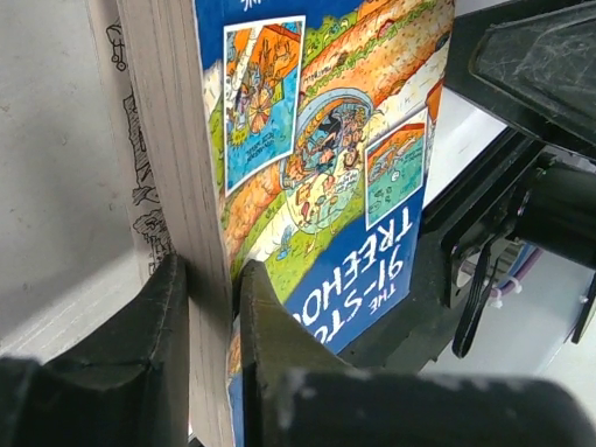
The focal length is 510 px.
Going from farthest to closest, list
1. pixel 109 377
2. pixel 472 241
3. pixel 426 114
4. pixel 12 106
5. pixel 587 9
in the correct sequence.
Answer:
1. pixel 472 241
2. pixel 426 114
3. pixel 587 9
4. pixel 12 106
5. pixel 109 377

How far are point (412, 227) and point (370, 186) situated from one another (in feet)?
0.172

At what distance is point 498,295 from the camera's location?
0.452m

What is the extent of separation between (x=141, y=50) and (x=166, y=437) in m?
0.083

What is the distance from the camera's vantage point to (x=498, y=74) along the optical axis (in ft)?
0.477

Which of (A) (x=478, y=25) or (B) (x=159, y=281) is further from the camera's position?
(A) (x=478, y=25)

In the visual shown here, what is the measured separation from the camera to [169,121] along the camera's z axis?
0.118 m

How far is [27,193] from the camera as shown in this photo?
0.398 ft

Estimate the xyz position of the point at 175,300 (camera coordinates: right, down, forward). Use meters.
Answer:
(-0.026, 0.016, 0.105)

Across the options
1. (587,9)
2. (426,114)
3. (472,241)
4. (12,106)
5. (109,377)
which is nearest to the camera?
(109,377)

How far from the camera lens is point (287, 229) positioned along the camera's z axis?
0.158 meters

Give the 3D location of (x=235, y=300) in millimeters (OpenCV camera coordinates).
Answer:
(-18, 22, 142)

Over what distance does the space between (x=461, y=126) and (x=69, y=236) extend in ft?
0.726

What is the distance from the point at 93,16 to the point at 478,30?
158mm

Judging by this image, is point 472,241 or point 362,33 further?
point 472,241

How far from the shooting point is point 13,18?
0.339 feet

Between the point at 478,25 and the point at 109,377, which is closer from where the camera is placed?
the point at 109,377

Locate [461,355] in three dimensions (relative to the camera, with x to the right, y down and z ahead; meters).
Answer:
(0.119, 0.097, 0.392)

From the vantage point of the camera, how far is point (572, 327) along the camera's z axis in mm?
841

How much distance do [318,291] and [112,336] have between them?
0.113m

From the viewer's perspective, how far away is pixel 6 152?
0.113 meters

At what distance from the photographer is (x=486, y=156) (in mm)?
328

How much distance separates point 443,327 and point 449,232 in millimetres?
98
